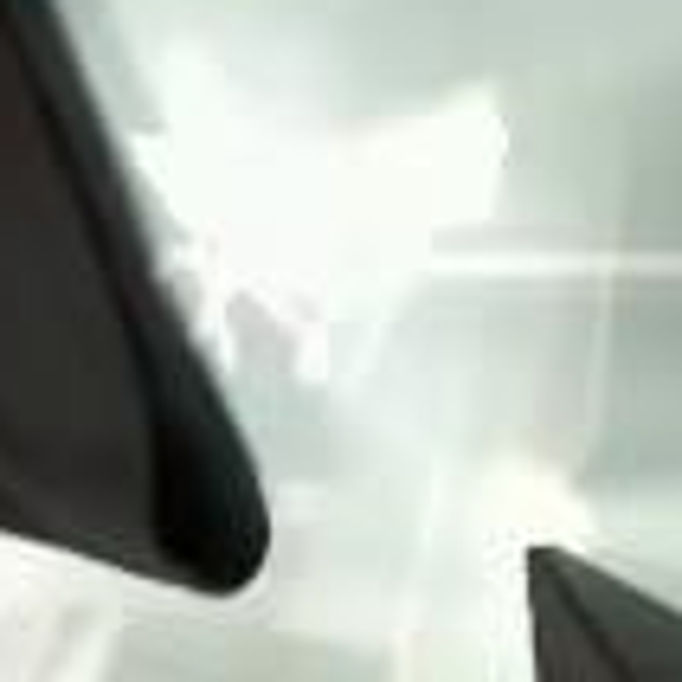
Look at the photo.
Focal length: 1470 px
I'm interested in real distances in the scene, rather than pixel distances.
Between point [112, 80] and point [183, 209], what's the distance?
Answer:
2.1 cm
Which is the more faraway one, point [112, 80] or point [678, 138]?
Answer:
Point [112, 80]
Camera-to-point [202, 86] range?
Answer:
17.1 cm
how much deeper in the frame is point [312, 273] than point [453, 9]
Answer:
4.1 cm
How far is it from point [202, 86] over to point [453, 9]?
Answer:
3.7 cm
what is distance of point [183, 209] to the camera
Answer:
18.9 cm
